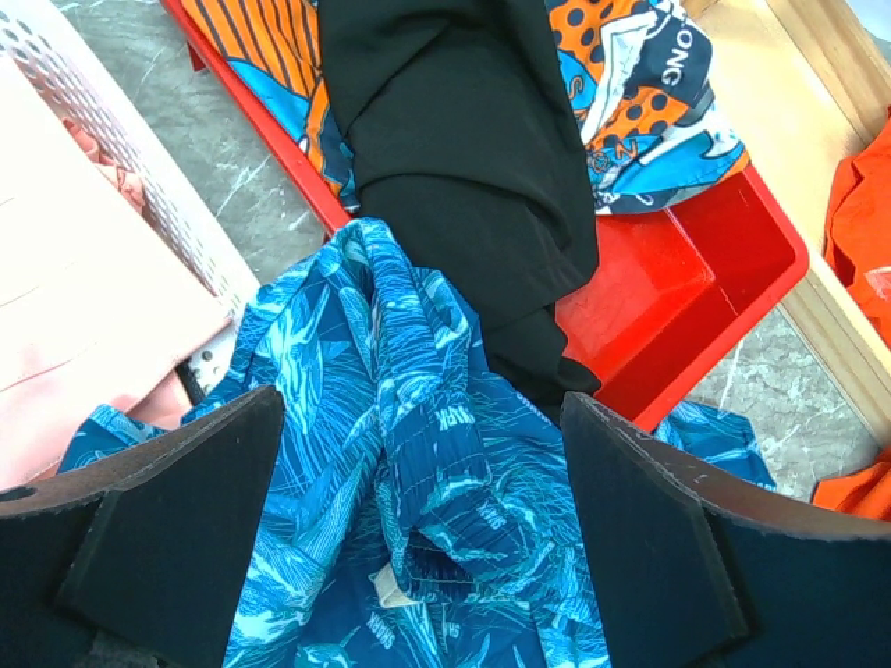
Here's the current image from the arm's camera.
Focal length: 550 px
To tow the printed cloth seen at 635,59 toward the nearer side edge of the picture, do you pull it left?
=> no
If a hand at the photo's centre retreats from the basket seen at 48,49, does it go left or right?
=> right
